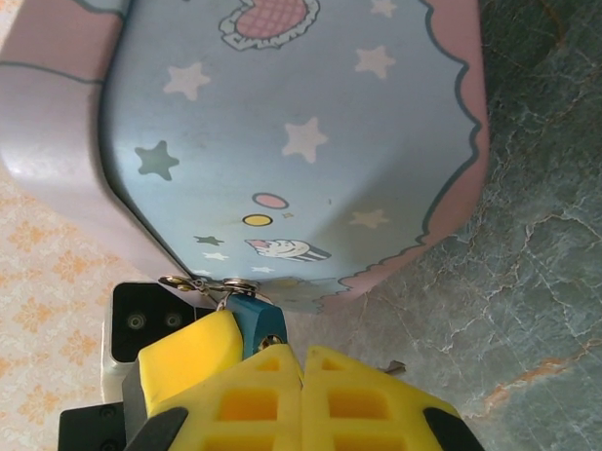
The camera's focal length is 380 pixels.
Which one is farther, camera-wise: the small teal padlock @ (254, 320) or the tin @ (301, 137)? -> small teal padlock
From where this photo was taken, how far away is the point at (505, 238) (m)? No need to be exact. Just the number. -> 0.15
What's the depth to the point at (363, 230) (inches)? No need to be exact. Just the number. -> 3
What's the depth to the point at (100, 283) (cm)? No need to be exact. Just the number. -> 69
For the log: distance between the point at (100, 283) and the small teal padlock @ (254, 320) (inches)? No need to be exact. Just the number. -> 27
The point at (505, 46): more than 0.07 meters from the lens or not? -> yes
